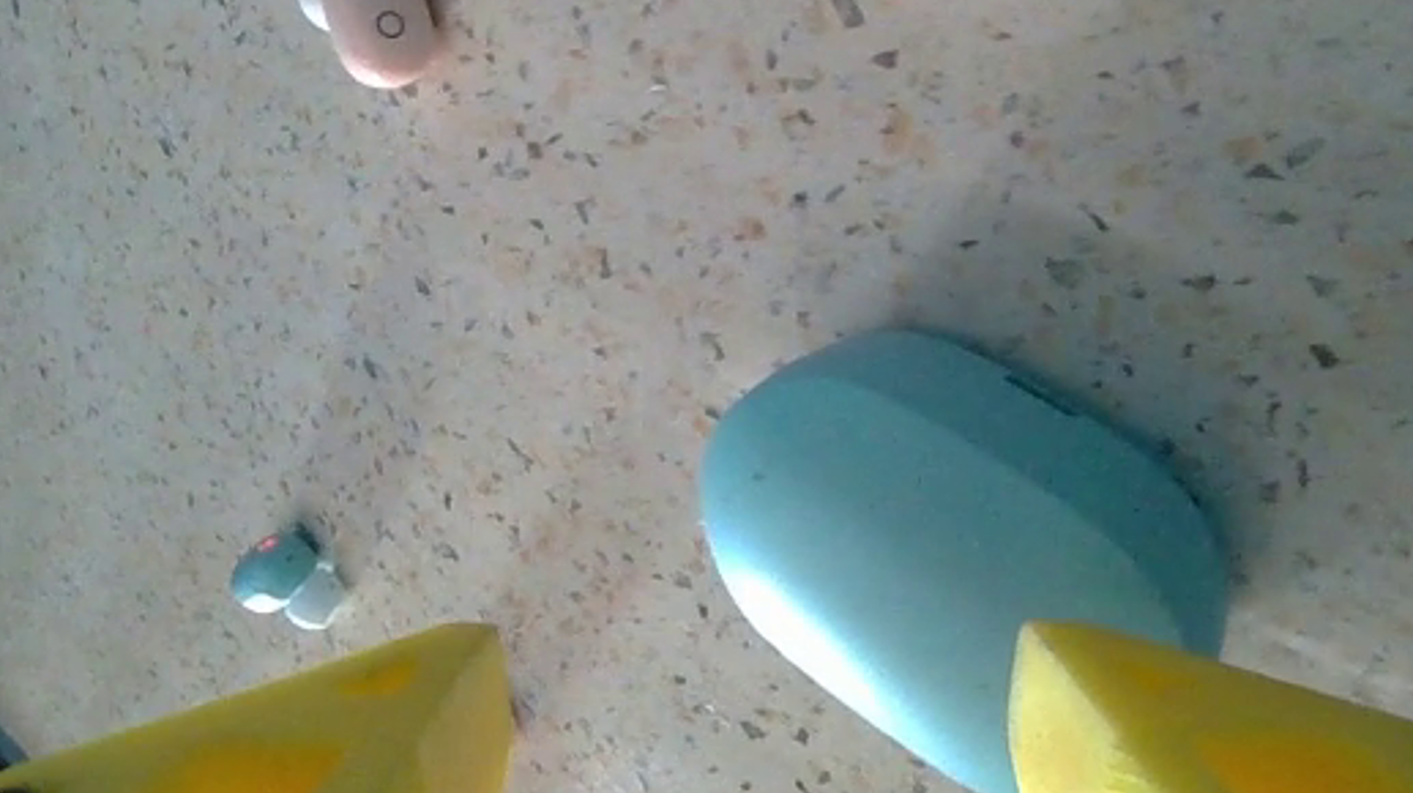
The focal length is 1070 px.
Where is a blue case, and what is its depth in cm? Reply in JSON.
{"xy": [963, 550], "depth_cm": 11.5}
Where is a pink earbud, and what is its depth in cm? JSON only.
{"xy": [375, 20], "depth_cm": 16.0}
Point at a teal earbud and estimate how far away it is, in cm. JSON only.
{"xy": [288, 575], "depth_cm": 22.7}
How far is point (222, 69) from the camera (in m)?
0.207
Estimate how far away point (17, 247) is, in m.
0.285
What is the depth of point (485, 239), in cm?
17.6
